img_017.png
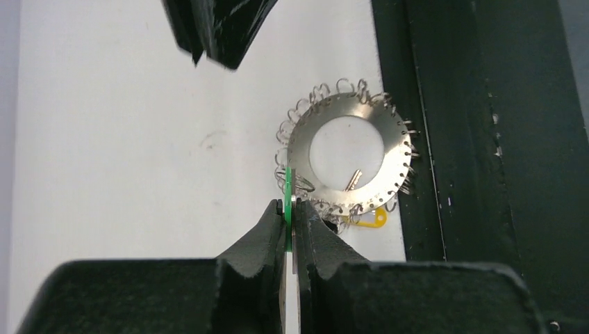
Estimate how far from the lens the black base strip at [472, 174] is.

Somewhere near 11.6 inches.

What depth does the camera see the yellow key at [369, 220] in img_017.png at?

Around 12.8 inches.

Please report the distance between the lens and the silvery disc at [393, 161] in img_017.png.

Somewhere near 12.7 inches.

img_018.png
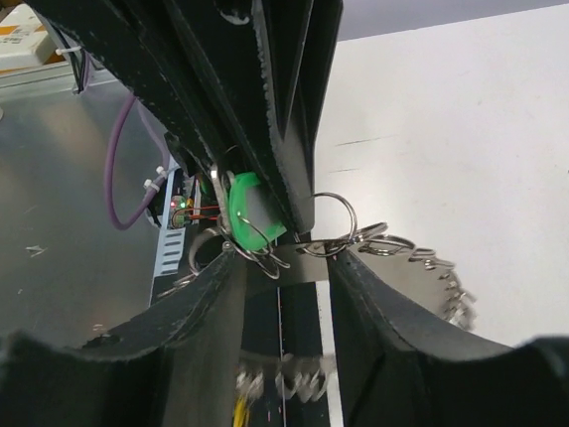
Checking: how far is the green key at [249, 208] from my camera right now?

Approximately 4.9 inches.

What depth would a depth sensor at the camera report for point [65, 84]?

I'd say 27.0 inches.

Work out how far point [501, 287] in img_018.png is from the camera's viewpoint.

14.7 inches or so.

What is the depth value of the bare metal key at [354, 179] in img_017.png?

Around 13.2 inches.

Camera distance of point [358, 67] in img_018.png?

Point [358, 67] in img_018.png sits about 23.0 inches away.

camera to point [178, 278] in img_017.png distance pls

Around 1.3 inches.

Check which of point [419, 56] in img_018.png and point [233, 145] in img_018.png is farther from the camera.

Point [419, 56] in img_018.png, it's more distant.

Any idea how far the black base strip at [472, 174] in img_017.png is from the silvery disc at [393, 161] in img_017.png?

About 3.0 inches, straight-line.

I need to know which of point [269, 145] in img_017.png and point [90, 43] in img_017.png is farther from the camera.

Point [90, 43] in img_017.png is further away.

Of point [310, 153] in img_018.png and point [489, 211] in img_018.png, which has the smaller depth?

That would be point [310, 153] in img_018.png.

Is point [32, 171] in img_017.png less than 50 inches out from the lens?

Yep.

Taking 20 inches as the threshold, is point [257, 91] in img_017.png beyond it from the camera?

Nope.

